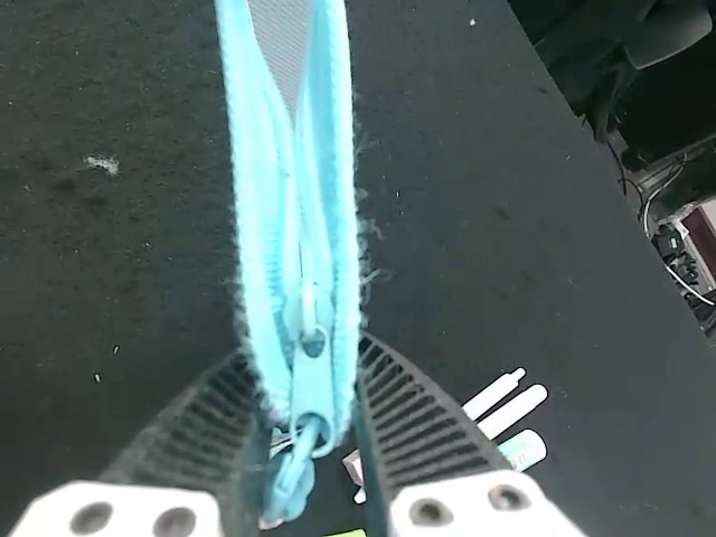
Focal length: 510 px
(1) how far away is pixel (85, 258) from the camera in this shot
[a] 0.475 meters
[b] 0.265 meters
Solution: [b] 0.265 meters
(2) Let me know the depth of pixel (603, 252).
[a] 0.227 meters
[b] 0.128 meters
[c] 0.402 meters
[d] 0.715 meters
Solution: [c] 0.402 meters
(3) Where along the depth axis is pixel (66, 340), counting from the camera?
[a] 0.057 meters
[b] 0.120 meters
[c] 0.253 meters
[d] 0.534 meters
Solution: [c] 0.253 meters
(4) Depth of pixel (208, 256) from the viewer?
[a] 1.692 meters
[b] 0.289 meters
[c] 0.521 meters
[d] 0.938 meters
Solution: [b] 0.289 meters
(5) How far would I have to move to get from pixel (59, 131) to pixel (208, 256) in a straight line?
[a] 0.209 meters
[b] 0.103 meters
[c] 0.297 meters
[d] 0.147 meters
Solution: [b] 0.103 meters
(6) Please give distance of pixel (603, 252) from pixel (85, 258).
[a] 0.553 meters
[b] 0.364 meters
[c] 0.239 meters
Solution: [b] 0.364 meters
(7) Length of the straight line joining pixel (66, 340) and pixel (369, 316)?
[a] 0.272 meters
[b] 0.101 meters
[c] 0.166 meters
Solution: [c] 0.166 meters
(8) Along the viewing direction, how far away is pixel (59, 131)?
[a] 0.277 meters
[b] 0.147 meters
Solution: [a] 0.277 meters
